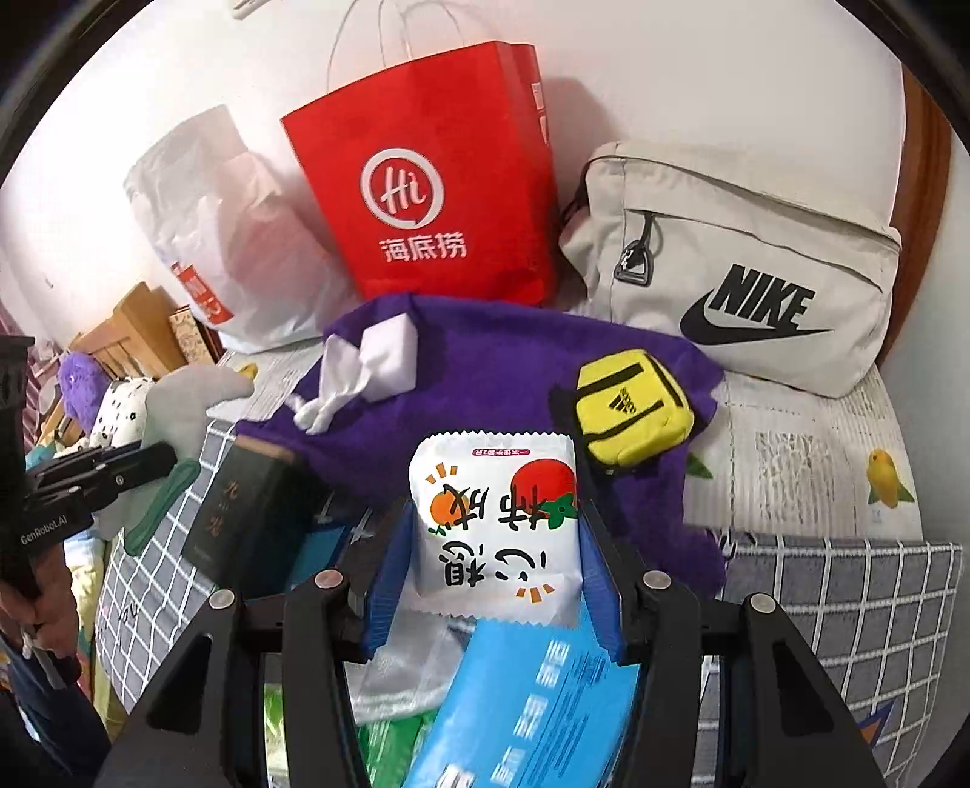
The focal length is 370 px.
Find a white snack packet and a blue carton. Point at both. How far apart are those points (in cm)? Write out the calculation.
White snack packet: at (495, 516), depth ≈ 10.6 cm
Blue carton: at (534, 697), depth ≈ 13.1 cm
Offset in the image plane ≈ 10.0 cm
Depth offset = 13.1 - 10.6 = 2.5 cm
Total distance = √(offset in the image plane² + depth offset²) = √(10.0² + 2.5²) = 10.3 cm
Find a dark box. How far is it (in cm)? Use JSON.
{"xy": [243, 516], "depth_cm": 21.6}
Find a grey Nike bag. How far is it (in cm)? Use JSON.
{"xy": [740, 267], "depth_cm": 22.7}
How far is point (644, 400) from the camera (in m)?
0.248
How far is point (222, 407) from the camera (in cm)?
39.3
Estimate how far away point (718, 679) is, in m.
0.150
